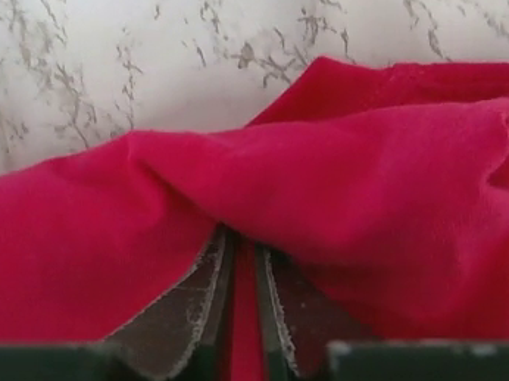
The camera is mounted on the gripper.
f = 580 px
Seen from the wrist camera, the red fabric seen at (419, 187) is offset from the fingertips by 34 millimeters to the right.
